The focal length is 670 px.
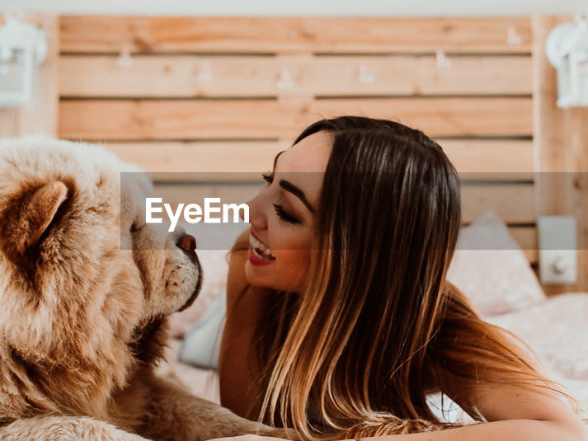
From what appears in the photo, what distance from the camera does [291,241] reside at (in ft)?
3.35

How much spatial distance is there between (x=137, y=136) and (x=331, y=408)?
217 cm

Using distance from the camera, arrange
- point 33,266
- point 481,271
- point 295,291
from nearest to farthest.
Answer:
point 33,266, point 295,291, point 481,271

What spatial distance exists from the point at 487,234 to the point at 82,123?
5.89 feet

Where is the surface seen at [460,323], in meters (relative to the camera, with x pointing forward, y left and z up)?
(1.02, -0.25, -0.15)

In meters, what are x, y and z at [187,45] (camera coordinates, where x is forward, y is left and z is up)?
(2.96, 0.47, 0.78)

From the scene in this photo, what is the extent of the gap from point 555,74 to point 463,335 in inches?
94.5

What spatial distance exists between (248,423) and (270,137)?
2.08m

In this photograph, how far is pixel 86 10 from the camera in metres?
3.05

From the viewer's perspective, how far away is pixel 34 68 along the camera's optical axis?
2831mm

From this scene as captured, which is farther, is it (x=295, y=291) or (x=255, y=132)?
(x=255, y=132)

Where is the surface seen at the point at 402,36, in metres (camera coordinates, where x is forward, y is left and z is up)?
(3.04, -0.49, 0.83)

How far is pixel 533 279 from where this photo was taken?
2722 mm

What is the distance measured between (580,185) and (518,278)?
69cm

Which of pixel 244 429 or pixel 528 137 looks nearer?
pixel 244 429

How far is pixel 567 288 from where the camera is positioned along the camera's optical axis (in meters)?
3.01

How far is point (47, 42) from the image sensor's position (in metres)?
2.86

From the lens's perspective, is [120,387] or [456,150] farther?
[456,150]

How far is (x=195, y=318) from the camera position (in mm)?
2230

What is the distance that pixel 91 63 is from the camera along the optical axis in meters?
2.91

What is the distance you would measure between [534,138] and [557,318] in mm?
956

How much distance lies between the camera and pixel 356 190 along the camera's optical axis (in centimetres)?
98

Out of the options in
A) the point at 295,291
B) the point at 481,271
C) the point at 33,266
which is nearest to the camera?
the point at 33,266
